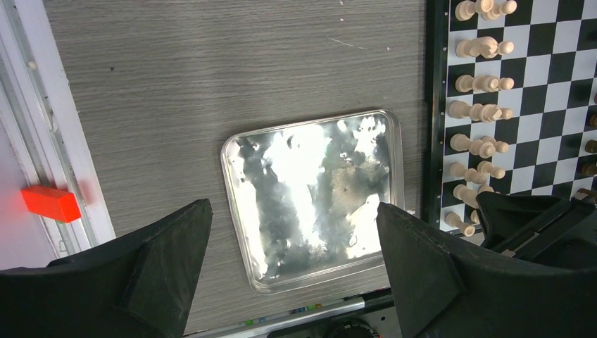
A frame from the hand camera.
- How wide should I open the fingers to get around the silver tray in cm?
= 19.4
